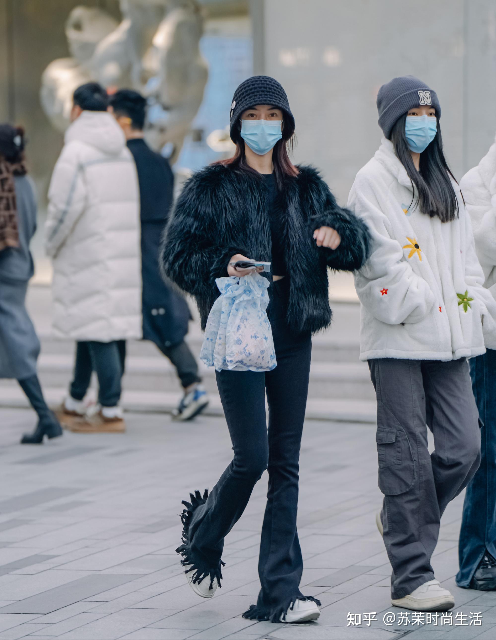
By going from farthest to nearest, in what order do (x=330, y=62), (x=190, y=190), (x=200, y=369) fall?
(x=330, y=62) > (x=200, y=369) > (x=190, y=190)

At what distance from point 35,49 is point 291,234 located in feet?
73.5

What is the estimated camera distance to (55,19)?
28906 mm

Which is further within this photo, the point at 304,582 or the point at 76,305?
the point at 76,305

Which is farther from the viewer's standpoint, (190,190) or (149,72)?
(149,72)

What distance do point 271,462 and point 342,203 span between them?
1531 cm

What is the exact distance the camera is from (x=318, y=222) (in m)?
7.25

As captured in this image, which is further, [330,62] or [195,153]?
[195,153]

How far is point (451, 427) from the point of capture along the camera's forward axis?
24.5ft

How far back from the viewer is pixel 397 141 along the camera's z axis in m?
7.64

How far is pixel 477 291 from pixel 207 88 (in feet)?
63.3

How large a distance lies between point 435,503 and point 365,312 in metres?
0.74

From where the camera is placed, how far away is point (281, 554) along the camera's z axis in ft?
24.0

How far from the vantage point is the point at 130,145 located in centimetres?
1501

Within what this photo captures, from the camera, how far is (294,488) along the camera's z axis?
292 inches

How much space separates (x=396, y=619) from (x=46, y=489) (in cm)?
449

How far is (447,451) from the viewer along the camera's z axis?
24.5 feet

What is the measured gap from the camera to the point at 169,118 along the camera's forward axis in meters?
26.6

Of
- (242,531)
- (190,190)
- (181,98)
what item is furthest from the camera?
(181,98)

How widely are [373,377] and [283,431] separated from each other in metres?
0.53

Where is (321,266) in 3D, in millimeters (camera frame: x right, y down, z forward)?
(253, -183, 7422)

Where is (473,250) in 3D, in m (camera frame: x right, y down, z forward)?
(0.80, -0.25, 7.70)

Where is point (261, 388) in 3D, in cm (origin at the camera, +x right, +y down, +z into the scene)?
(4, 23, 719)
